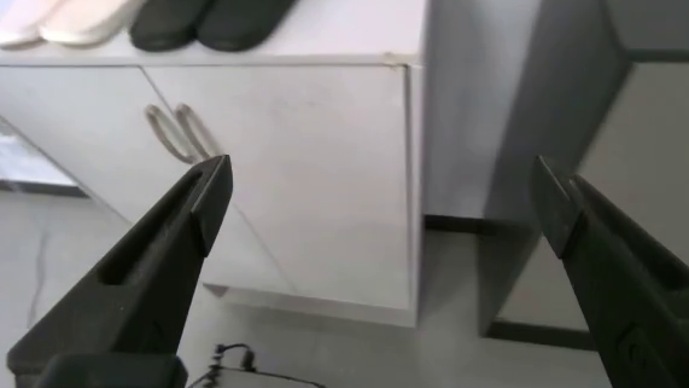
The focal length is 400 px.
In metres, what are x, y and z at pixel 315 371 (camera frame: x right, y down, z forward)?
(-0.073, 0.448, 0.995)

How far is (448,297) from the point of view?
102.0 cm

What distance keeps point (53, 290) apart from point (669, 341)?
141.1 cm

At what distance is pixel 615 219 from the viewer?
0.296 feet

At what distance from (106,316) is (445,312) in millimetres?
1029

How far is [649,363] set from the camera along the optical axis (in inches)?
2.76

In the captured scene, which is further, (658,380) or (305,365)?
(305,365)

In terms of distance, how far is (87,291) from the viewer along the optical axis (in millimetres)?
72

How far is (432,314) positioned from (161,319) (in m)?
1.010

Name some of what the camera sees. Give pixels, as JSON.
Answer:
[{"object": "door handles", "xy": [159, 133]}]

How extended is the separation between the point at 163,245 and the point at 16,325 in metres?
1.398

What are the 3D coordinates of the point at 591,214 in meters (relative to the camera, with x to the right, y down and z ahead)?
(0.061, 0.005, 0.093)

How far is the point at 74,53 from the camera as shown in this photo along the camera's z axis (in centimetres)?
43.8

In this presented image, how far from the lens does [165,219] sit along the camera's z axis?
0.093 meters

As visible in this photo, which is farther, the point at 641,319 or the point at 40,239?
the point at 40,239

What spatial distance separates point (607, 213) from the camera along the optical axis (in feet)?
0.303

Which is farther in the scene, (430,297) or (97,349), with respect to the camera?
(430,297)

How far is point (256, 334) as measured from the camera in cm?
103.9
